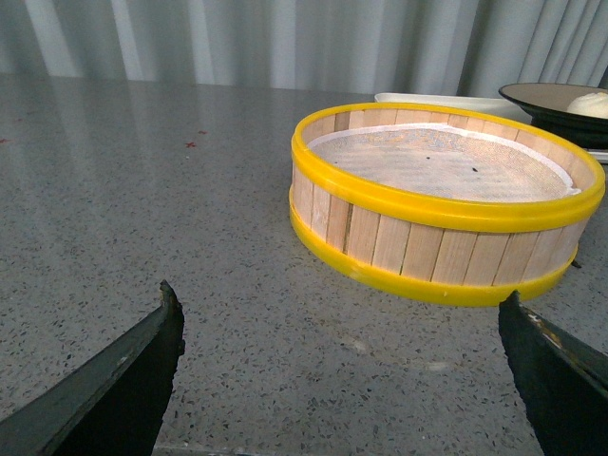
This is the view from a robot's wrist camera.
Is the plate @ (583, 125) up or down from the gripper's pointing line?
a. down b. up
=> a
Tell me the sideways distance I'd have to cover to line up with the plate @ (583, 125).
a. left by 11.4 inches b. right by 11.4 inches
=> b
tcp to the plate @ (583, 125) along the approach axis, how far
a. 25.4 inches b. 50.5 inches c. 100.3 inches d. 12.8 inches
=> d
